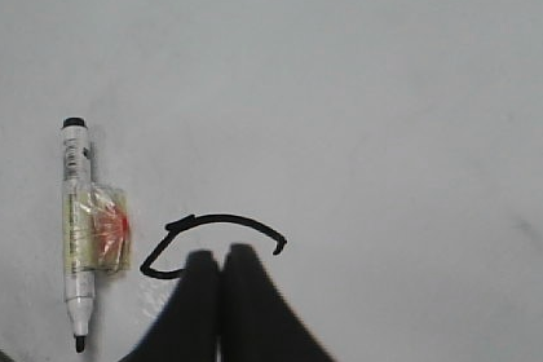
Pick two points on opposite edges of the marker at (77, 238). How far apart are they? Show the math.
Actual span ≈ 12.8 cm
Endpoints: (74, 118), (81, 350)
Apparent span = √((81 − 74)² + (350 − 118)²) = 232 px
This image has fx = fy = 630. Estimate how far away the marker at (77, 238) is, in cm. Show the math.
Distance from the camera = focal length × actual span / apparent span = 630 × 12.8 / 232 = 34.8 cm
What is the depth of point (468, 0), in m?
0.292
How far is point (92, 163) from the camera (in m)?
0.380
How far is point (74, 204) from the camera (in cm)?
34.3
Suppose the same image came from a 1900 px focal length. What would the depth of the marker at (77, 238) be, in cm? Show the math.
Distance from the camera = focal length × actual span / apparent span = 1900 × 12.8 / 232 = 104.8 cm
